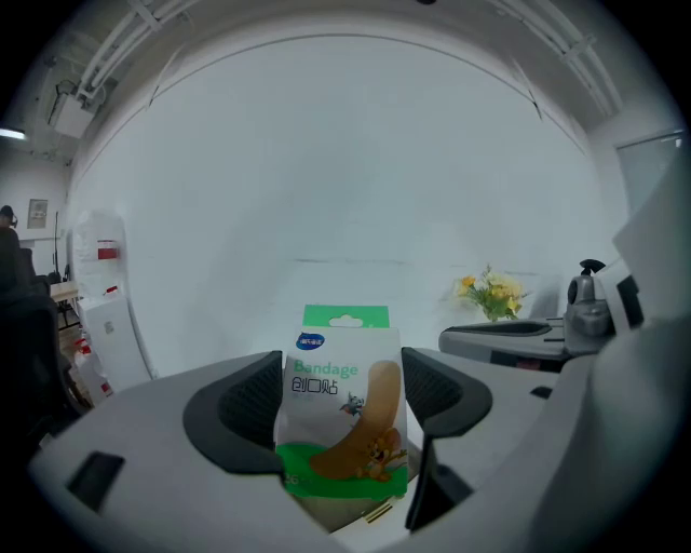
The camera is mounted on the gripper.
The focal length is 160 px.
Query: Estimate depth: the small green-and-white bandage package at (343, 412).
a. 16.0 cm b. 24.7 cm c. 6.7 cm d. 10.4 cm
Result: c.
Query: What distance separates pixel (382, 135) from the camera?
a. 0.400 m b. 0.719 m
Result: a.
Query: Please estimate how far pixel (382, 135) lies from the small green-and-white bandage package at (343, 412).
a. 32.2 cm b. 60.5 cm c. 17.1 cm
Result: b.
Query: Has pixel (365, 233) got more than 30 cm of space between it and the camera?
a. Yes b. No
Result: a.
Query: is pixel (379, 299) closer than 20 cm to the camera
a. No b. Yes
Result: a.
